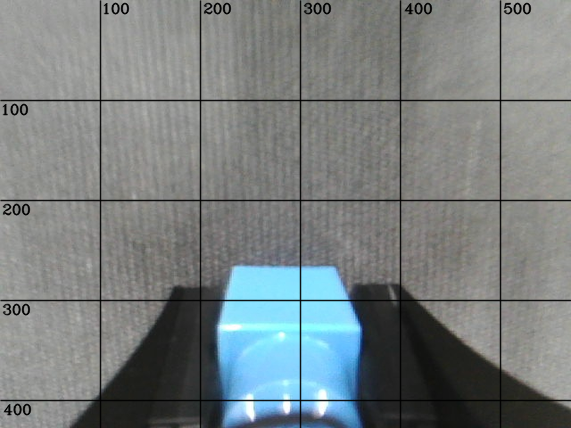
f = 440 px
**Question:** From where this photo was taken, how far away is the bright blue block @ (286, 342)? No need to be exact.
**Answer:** 86 mm

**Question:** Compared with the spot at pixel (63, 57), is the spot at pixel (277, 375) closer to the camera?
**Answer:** yes

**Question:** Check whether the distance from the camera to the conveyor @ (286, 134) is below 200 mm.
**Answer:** yes

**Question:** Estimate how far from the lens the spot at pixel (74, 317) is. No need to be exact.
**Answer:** 149 mm

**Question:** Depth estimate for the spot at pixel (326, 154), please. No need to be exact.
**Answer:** 141 mm

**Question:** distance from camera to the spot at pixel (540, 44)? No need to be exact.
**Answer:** 138 mm

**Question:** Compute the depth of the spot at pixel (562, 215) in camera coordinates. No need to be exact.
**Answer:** 148 mm

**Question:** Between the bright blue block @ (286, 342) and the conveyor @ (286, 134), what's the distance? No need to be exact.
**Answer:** 72 mm

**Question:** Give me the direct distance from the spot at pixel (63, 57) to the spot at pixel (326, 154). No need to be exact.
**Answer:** 85 mm

